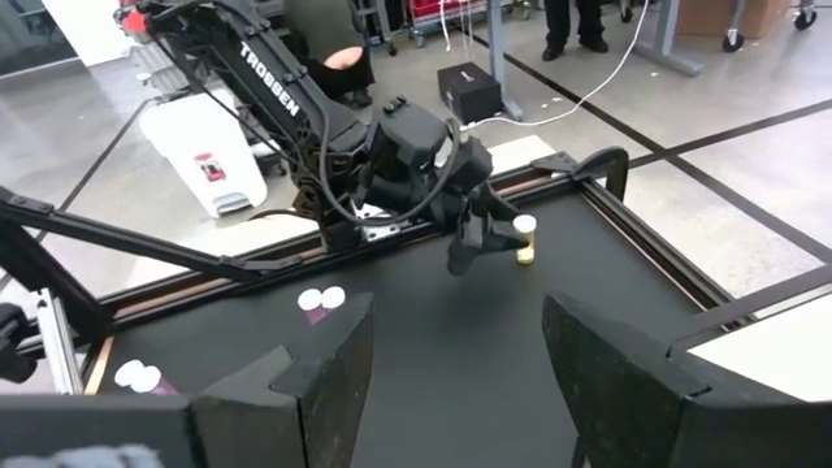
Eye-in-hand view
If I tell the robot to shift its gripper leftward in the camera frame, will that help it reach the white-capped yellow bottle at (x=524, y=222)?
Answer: No
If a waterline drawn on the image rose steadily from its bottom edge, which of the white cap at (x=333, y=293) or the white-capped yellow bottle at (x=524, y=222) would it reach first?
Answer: The white cap
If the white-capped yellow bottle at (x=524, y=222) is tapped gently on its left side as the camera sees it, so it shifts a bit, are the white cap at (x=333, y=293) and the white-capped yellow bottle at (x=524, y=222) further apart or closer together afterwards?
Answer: Further apart
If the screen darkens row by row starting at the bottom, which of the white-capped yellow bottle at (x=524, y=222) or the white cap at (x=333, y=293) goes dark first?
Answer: The white cap
